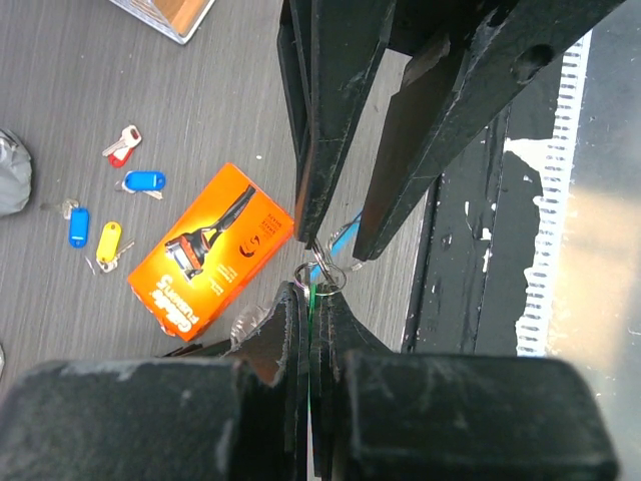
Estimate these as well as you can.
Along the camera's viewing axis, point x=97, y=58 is 0.47 meters out.
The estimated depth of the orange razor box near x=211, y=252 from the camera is 0.42 meters.
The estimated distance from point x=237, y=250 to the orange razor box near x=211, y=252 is 0.03 meters.
